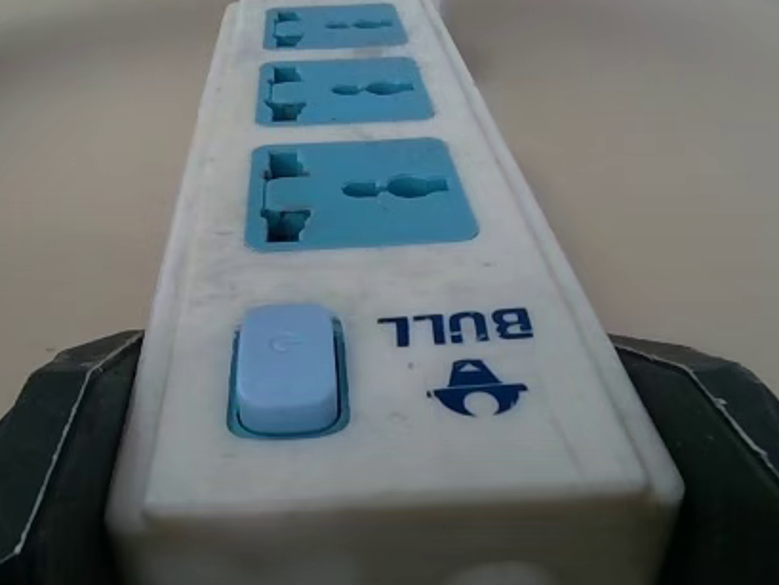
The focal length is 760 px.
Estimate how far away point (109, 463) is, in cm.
7.3
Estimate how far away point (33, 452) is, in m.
0.064
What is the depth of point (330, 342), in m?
0.080
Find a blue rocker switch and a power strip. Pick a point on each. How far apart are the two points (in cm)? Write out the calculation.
Blue rocker switch: at (288, 395), depth ≈ 7.4 cm
Power strip: at (393, 443), depth ≈ 7.2 cm
Offset in the image plane ≈ 1.1 cm
Depth offset = 7.4 - 7.2 = 0.2 cm
Total distance = sqrt(offset in the image plane^2 + depth offset^2) = sqrt(1.1^2 + 0.2^2) = 1.1 cm
